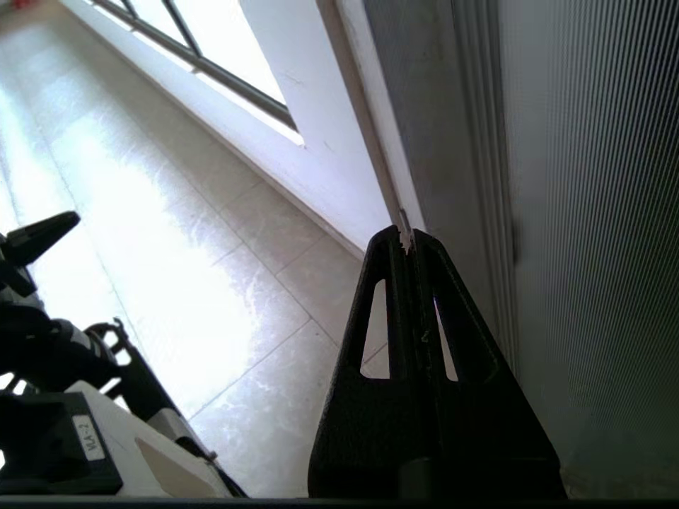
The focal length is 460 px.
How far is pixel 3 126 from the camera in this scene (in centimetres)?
406.4

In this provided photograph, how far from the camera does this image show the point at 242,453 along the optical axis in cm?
149.6

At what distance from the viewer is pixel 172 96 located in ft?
10.129

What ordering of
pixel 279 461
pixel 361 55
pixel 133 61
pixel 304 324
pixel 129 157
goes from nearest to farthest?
1. pixel 361 55
2. pixel 279 461
3. pixel 304 324
4. pixel 129 157
5. pixel 133 61

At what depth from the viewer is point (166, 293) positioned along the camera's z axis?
82.24 inches

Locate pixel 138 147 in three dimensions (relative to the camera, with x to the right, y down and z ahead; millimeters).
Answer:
(-1255, -673, 2955)

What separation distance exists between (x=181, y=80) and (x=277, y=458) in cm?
200.3

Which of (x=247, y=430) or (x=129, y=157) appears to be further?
(x=129, y=157)

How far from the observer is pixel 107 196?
2749 mm

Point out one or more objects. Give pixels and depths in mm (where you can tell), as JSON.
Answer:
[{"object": "door", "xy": [653, 247]}, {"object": "floor", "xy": [146, 234], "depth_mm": 2399}, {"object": "window", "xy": [223, 68]}]

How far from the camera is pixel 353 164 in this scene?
1.234 meters

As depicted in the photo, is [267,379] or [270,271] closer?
[267,379]

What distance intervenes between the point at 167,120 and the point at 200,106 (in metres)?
0.628

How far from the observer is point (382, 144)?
43.26 inches

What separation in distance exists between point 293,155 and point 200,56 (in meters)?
0.876

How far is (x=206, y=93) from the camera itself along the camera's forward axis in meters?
2.196

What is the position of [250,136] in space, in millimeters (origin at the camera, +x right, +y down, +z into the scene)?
(-383, -514, 2019)

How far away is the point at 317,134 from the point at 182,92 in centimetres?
173.5
